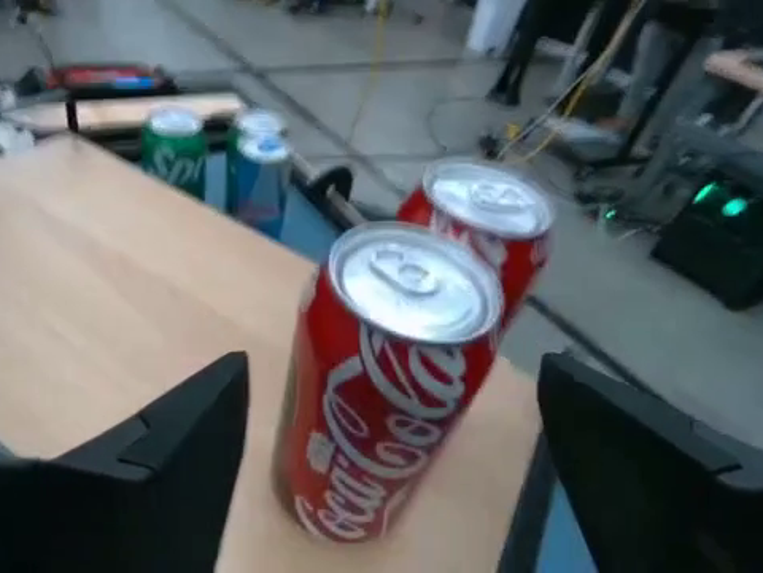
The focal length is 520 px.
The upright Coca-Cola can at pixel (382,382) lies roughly 0.033 meters from the fingertips.
